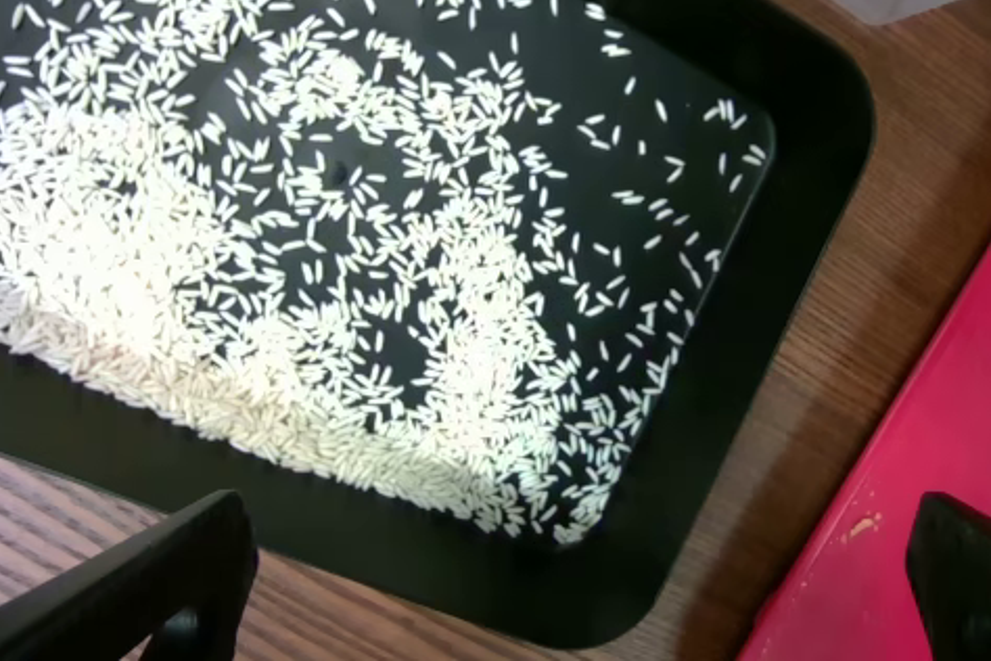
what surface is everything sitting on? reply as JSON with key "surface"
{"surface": "brown wood-grain tabletop"}
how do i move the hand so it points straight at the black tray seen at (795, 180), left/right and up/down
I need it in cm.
6.7 cm to the right, 0.7 cm up
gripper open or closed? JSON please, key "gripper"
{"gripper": "open"}
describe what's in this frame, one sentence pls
A black tray with loose white rice grains sits on a wood-grain surface, with a bright pinkish-red object at the right and dark gripper fingers at the lower corners.
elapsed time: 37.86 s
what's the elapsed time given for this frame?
The elapsed time is 37.86 s.
